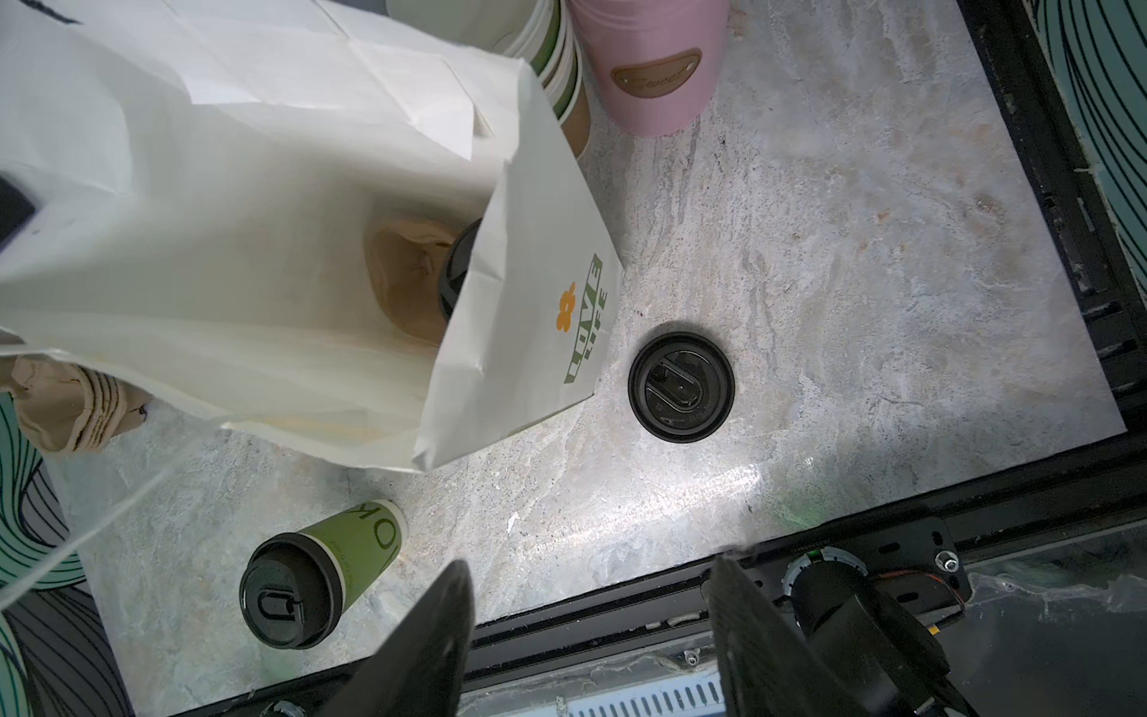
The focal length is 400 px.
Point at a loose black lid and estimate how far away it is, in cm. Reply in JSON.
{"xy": [682, 386], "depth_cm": 33.4}
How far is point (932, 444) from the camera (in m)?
0.323
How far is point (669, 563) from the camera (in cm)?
37.4
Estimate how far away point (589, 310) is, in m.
0.226
